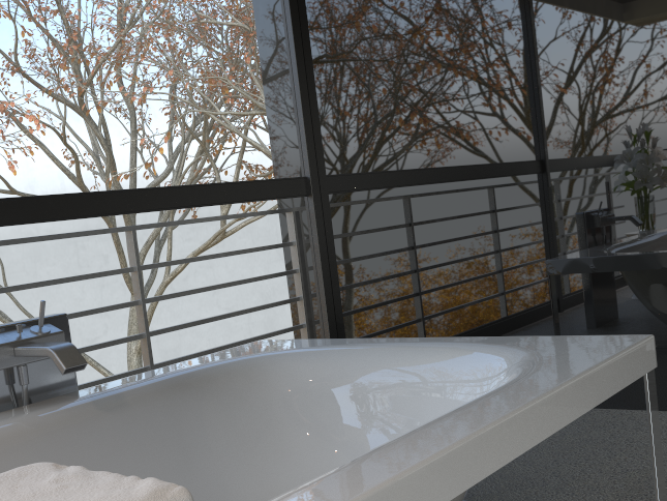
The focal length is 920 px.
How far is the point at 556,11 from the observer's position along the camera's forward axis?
360 cm

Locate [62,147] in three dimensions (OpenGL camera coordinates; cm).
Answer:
(-145, 55, -489)

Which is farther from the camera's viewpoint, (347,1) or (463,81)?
(347,1)

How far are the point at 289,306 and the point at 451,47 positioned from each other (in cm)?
274

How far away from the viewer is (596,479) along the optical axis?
2.79 m

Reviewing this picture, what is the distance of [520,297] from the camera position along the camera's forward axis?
3.81 meters

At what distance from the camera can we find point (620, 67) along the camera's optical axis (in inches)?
137

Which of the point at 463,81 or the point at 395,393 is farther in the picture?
the point at 463,81

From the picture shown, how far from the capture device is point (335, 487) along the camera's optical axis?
135cm

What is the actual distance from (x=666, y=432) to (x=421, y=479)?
2095 millimetres

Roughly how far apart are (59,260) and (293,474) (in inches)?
98.2

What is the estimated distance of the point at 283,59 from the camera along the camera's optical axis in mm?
8741

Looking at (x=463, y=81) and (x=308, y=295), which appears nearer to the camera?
(x=463, y=81)

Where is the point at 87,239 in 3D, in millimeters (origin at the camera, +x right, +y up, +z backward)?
(-1284, 56, -4764)

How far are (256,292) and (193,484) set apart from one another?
11.4 feet

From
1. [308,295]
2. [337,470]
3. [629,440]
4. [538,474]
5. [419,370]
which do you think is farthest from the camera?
[308,295]

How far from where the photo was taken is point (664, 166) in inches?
134

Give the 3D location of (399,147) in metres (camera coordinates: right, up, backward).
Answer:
(0.29, 0.45, -4.08)

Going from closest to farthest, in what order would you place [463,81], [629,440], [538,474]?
1. [538,474]
2. [629,440]
3. [463,81]

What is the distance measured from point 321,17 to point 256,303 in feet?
7.05

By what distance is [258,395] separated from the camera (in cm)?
267

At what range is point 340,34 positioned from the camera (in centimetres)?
421

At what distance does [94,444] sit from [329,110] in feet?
7.82
